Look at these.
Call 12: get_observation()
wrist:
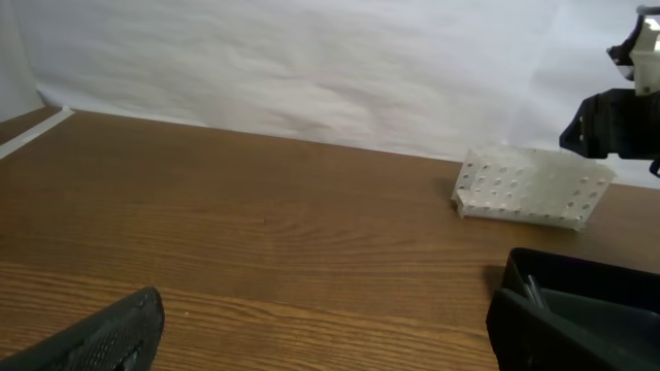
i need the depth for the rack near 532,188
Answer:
Approximately 45.4 centimetres
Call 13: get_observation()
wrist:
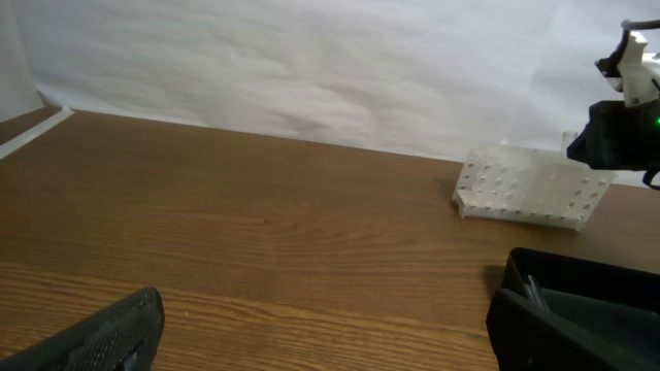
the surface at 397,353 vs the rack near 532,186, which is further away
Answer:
The rack near 532,186
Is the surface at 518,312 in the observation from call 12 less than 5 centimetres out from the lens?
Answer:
No
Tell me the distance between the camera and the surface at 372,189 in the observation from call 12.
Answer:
Approximately 51.4 centimetres
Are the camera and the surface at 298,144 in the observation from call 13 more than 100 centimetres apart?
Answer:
No
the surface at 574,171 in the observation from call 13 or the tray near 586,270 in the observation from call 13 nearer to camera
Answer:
The tray near 586,270 in the observation from call 13
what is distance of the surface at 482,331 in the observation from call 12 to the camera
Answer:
Approximately 30.7 centimetres
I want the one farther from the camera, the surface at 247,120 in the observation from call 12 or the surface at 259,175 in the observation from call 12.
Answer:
The surface at 247,120 in the observation from call 12
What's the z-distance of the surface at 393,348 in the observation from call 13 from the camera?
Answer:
Approximately 28.2 centimetres
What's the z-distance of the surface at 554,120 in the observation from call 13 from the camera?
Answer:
Approximately 58.5 centimetres
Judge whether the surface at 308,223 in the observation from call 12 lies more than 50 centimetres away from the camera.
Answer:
No
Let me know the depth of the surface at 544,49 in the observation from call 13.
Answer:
Approximately 53.2 centimetres
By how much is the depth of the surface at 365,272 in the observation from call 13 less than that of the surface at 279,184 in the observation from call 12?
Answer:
13.7 centimetres
